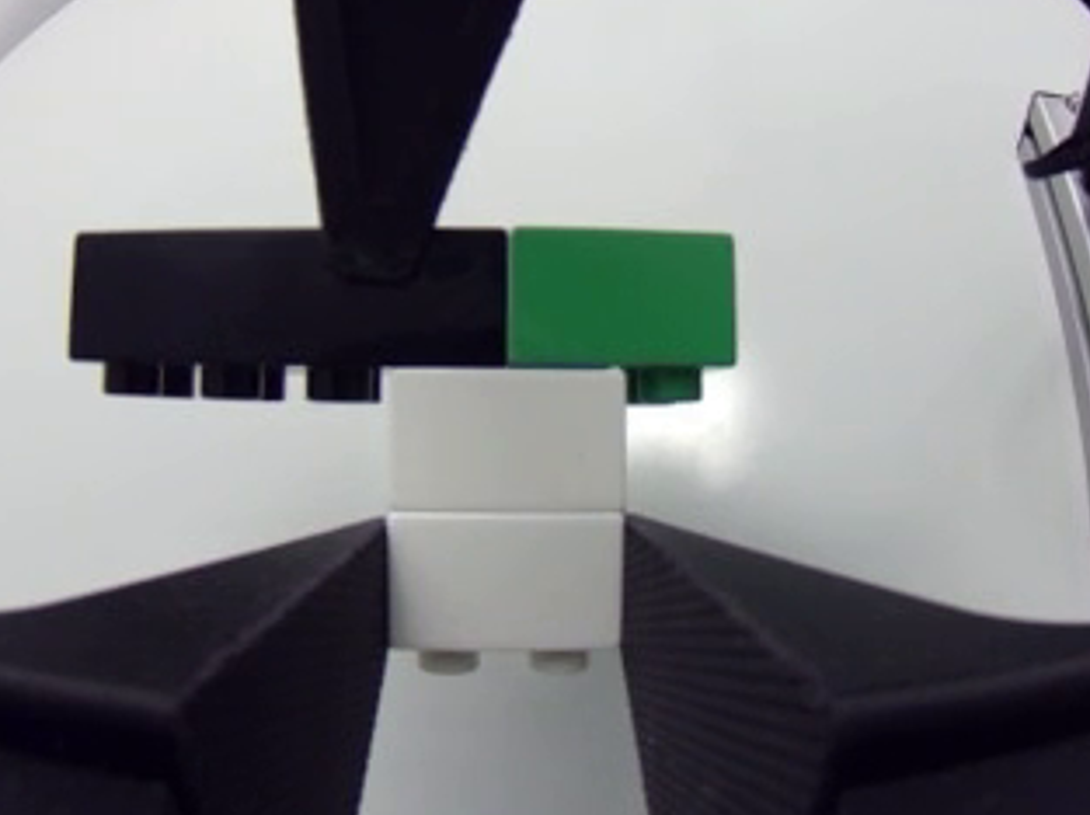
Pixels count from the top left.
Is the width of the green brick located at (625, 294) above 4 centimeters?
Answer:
no
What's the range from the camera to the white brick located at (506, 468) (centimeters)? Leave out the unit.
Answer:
10.4
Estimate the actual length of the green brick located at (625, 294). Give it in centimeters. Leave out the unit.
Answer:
3.2
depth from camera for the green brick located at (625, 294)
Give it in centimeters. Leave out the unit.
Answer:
10.8
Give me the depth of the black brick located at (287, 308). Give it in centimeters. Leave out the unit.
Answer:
10.7
